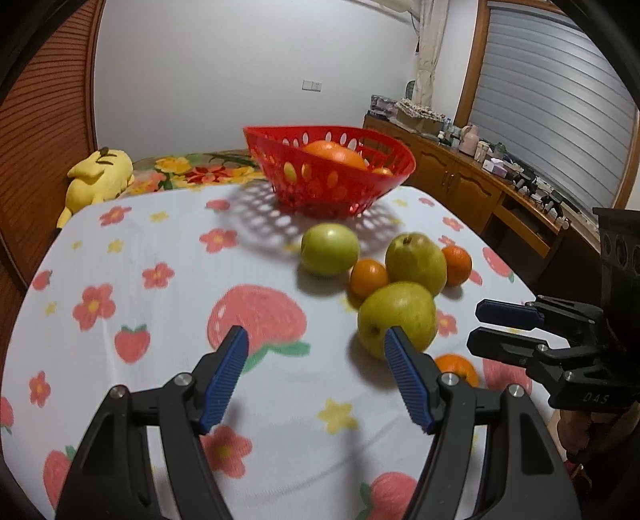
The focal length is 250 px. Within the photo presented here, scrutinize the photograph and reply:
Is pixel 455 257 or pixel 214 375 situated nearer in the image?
pixel 214 375

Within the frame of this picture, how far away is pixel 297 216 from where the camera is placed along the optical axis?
1.033 feet

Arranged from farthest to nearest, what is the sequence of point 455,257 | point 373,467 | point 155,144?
point 155,144, point 455,257, point 373,467

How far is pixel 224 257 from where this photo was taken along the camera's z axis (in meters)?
0.234

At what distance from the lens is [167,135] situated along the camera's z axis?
1543 mm

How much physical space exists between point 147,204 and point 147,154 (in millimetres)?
1952

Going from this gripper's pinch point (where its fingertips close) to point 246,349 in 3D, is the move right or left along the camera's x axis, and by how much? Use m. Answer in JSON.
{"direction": "left", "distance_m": 0.034}

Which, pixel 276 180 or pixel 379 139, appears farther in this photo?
pixel 379 139

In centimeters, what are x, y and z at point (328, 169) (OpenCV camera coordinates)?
(1.0, -9.2, 22.3)

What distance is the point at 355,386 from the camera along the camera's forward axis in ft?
0.521

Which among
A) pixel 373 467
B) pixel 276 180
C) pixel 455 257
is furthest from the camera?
pixel 276 180

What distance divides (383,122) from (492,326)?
2144 millimetres

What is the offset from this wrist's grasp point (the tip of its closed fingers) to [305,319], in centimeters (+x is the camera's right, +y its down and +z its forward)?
(-1.0, 0.9, 6.7)

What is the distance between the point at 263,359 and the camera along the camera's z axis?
163 millimetres

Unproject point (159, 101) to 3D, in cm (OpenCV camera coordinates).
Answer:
(-125.1, -129.7, 130.7)

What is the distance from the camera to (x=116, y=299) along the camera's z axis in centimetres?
16.7

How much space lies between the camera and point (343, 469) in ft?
0.367

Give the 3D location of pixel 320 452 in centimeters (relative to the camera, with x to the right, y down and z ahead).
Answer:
(0.2, 11.5, 11.9)

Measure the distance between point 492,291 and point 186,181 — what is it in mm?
1152

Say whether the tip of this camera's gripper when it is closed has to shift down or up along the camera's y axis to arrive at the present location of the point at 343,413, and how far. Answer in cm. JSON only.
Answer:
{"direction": "down", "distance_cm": 6.4}

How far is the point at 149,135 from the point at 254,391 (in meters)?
2.215

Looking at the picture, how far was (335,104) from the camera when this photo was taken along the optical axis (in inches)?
75.06

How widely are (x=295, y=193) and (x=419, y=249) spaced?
0.159 meters

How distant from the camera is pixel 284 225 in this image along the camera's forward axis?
0.296m

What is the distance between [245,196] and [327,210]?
4.96 inches

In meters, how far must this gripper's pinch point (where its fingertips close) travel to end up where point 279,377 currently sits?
0.056

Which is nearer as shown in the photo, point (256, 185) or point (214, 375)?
point (214, 375)
